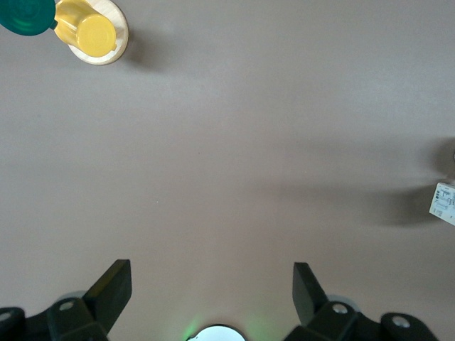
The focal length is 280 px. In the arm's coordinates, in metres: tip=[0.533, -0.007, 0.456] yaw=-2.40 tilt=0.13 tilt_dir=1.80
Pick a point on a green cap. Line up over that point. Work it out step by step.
Green cap: at (24, 17)
Where the gripper would land: (237, 160)
Error right in the image ≈ -0.229 m
Error up in the image ≈ 0.211 m
Image right, in the arm's axes = (cos(yaw), sin(yaw)) = (cos(-2.40), sin(-2.40)) = (-0.737, -0.675)
Image up, in the arm's axes = (-sin(yaw), cos(yaw)) = (0.675, -0.737)
Move = error right × image right + error up × image up = -0.229 × (-0.737, -0.675) + 0.211 × (0.675, -0.737) = (0.311, -0.001) m
Goal = tip + move = (0.533, -0.007) + (0.311, -0.001) = (0.844, -0.008) m
Length of the move = √(0.311² + (-0.001)²) = 0.311 m
Lined up before the move (within 0.02 m)? 0.311 ≥ 0.02, so no
